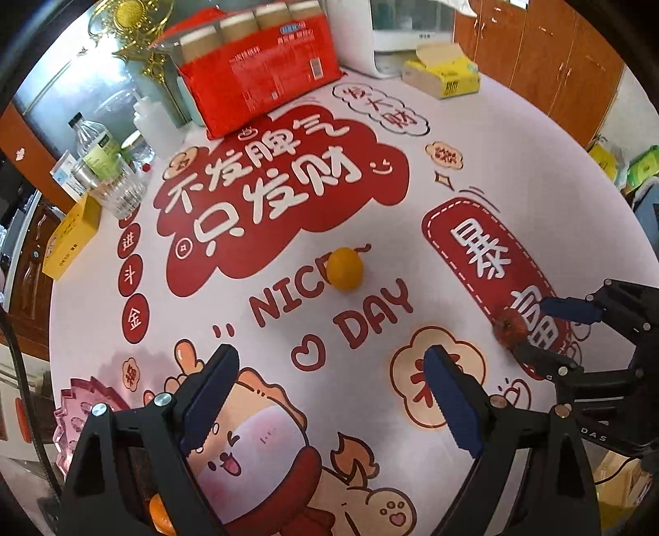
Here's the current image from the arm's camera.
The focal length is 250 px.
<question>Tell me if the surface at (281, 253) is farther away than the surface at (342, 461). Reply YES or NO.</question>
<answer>YES</answer>
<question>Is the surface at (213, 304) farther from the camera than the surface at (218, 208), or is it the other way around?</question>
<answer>the surface at (218, 208)</answer>
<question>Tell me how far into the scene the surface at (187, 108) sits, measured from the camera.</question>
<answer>about 348 mm</answer>
